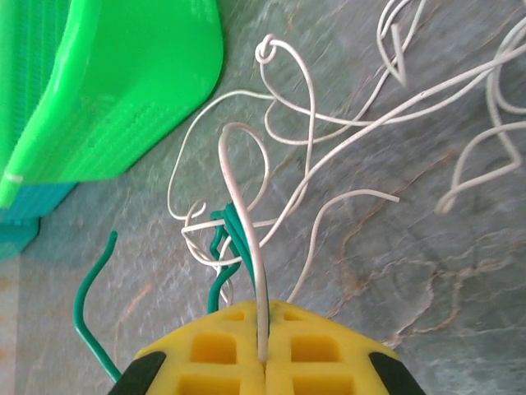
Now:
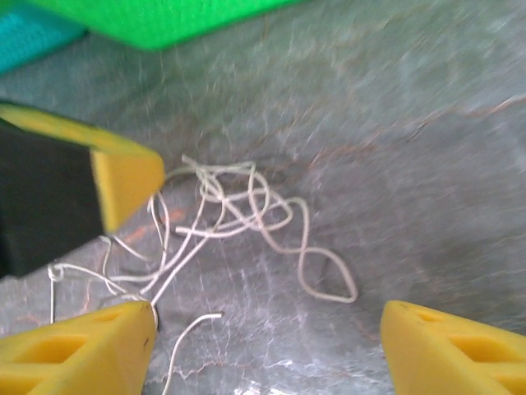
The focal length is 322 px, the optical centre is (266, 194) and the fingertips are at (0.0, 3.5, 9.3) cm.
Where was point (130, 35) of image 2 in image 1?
[99, 175]
